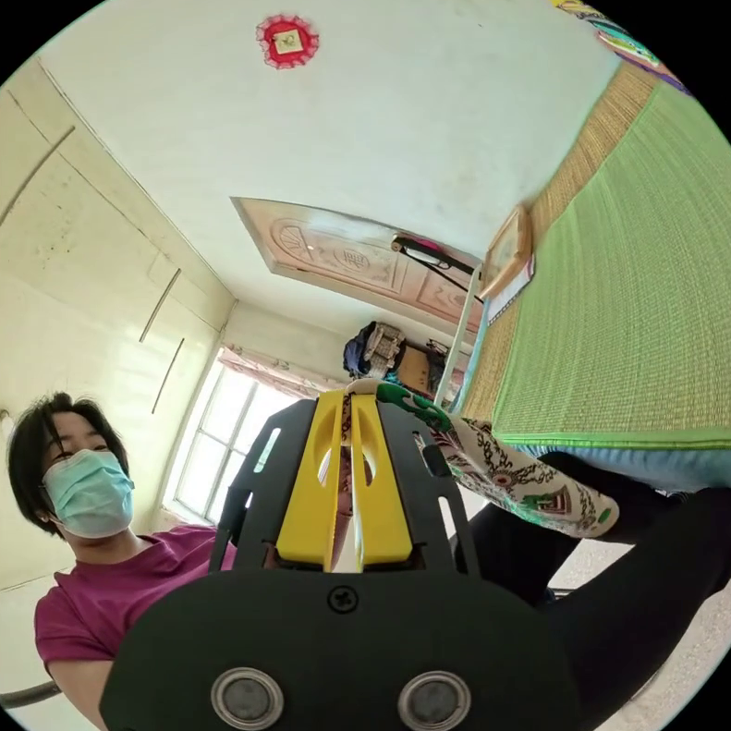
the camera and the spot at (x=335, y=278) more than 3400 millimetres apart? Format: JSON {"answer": false}
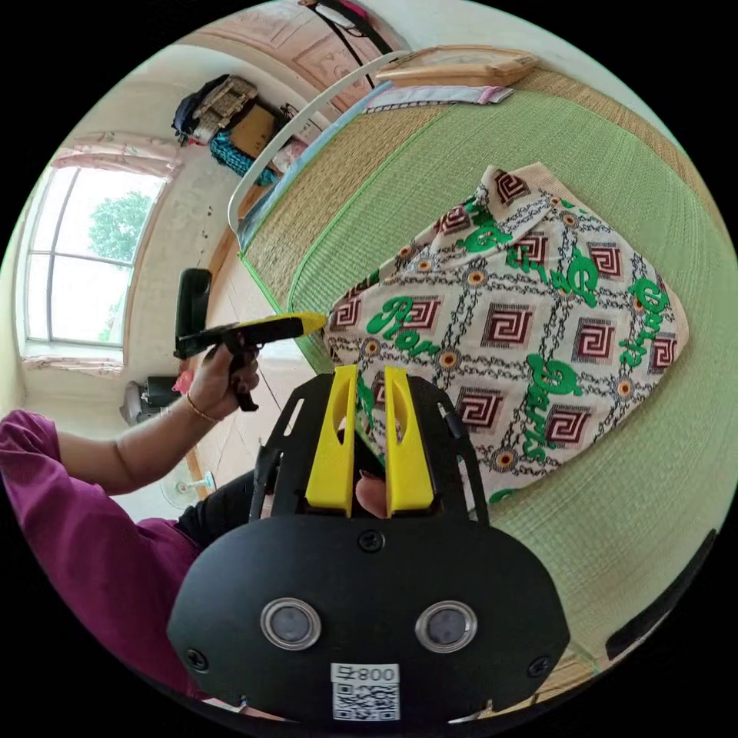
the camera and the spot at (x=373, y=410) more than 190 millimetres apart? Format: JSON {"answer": true}
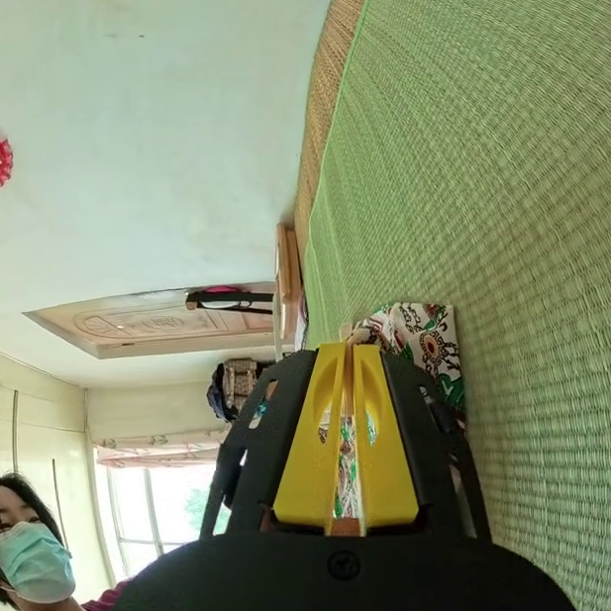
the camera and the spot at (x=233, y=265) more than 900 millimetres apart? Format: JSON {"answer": true}
